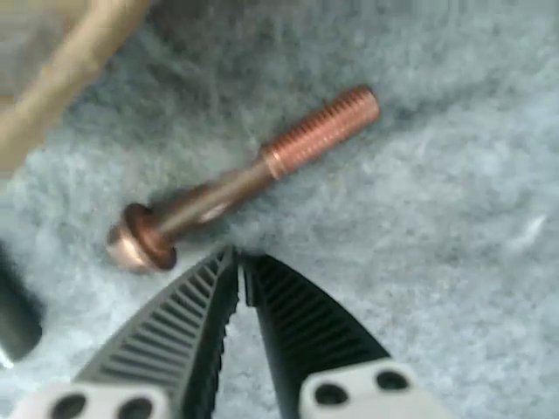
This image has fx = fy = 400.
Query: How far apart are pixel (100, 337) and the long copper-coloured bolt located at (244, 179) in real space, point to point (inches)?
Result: I get 3.3 inches.
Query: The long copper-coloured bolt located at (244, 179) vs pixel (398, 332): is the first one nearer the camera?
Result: yes
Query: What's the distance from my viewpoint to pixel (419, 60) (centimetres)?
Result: I'd estimate 10.7 centimetres.
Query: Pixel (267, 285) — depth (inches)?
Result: It's 4.5 inches away.
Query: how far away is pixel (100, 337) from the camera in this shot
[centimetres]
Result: The camera is 14.8 centimetres from pixel (100, 337).
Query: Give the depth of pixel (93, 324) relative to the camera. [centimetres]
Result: 14.6 centimetres or so.
